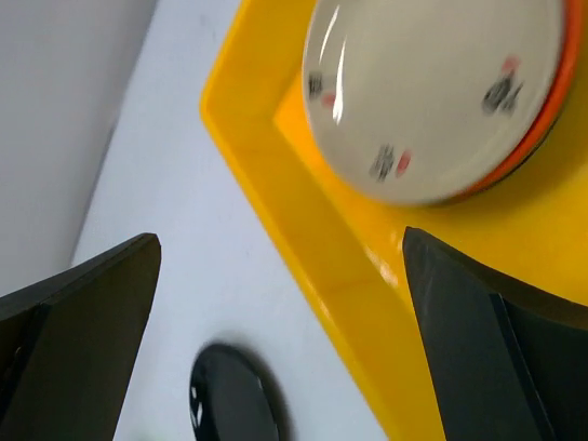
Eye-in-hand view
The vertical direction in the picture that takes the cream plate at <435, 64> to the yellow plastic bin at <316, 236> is down.
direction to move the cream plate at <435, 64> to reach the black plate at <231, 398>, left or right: left
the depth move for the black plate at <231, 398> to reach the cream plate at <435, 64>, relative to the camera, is closer
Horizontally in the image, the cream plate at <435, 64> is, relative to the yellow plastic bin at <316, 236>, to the right.
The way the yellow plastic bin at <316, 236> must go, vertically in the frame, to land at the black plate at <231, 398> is down.
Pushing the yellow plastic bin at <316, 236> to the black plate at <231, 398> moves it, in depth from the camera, farther
